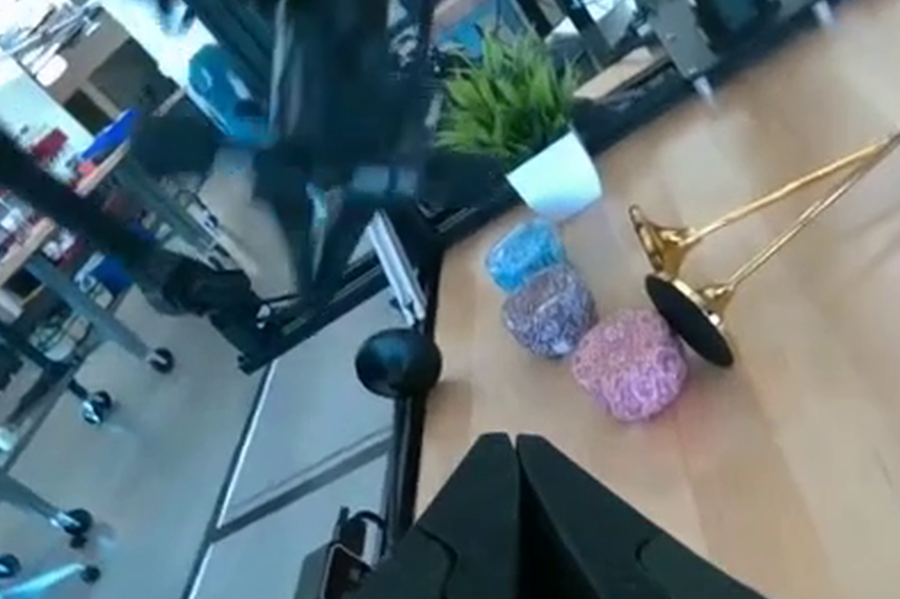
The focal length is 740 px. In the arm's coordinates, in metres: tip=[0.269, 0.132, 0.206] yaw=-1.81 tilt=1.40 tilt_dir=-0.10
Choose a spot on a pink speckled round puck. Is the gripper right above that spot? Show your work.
Pink speckled round puck: at (627, 364)
Where the gripper would land: below the picture
Error right in the picture ~ -0.034 m
Error up in the picture ~ 0.252 m
Picture right, in the arm's axes = (cos(yaw), sin(yaw)) = (cos(-1.81), sin(-1.81)) = (-0.237, -0.972)
Picture up, in the arm's axes = (-sin(yaw), cos(yaw)) = (0.972, -0.237)
Move = error right * picture right + error up * picture up = -0.034 * (-0.237, -0.972) + 0.252 * (0.972, -0.237) = (0.253, -0.027) m
Goal = tip + move = (0.269, 0.132) + (0.253, -0.027) = (0.522, 0.105) m
Distance to move = sqrt(0.253**2 + (-0.027)**2) = 0.254 m
Lined up (within 0.02 m)? 0.254 >= 0.02, so no
